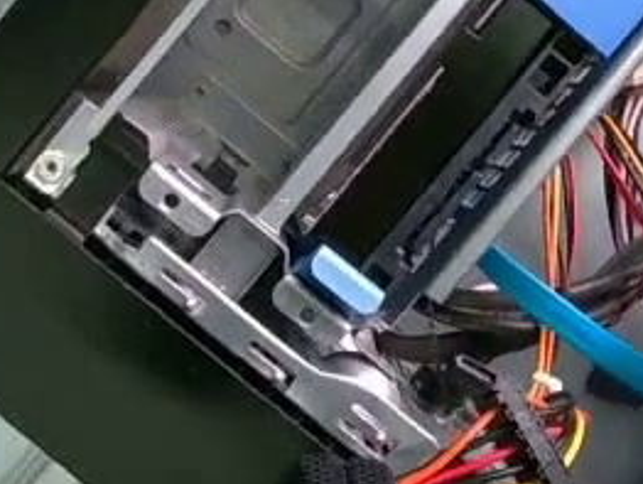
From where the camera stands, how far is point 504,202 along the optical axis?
211 mm

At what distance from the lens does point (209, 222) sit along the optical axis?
197 millimetres

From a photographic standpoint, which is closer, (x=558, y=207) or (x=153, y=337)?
(x=153, y=337)

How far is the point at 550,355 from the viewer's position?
0.285m

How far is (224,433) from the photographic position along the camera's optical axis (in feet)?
0.620

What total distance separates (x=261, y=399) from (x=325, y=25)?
0.627ft

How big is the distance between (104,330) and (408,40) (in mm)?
84

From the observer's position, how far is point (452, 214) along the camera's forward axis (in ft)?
0.678

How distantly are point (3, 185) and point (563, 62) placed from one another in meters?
0.114

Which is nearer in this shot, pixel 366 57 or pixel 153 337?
pixel 153 337

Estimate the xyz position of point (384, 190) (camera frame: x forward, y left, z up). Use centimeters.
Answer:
(20.2, -1.3, 1.1)

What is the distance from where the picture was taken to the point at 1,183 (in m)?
0.178

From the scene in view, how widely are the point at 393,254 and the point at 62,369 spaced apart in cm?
7.0

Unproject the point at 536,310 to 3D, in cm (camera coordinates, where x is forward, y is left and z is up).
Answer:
(24.9, -5.4, -1.7)

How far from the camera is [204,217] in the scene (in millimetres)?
197

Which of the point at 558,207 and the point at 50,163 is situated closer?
the point at 50,163

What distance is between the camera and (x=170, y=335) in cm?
18.5

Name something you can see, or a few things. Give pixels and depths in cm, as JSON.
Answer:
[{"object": "metal drive cage", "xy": [305, 18], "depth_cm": 34.5}, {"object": "disk", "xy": [489, 170], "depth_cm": 20.6}]
